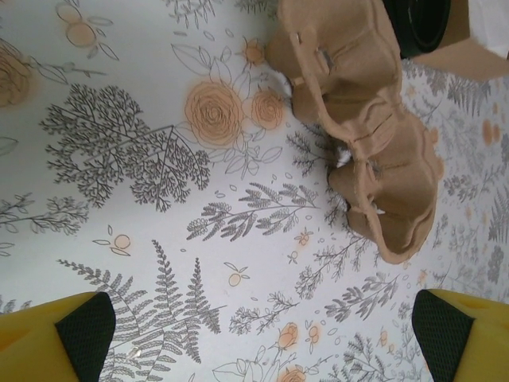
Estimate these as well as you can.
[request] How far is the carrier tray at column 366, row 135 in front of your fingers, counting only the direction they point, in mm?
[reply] 136 millimeters
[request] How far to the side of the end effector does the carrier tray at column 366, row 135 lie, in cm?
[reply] Right 7.1 centimeters
